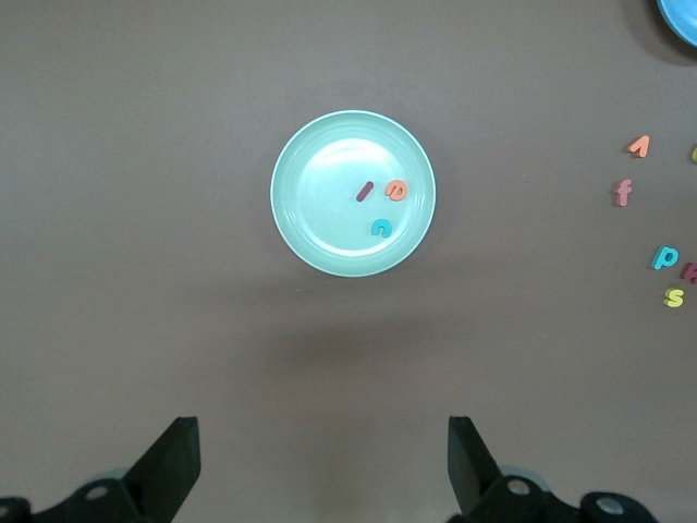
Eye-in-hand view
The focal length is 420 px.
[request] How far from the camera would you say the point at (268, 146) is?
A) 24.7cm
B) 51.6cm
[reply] B
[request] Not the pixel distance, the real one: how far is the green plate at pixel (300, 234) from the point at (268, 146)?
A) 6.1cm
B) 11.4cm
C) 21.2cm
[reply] B
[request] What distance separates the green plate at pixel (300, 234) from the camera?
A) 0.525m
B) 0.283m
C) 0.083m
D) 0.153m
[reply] A
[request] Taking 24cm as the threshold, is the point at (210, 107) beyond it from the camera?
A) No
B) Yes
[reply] B
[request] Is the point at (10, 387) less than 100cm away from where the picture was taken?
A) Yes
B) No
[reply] A
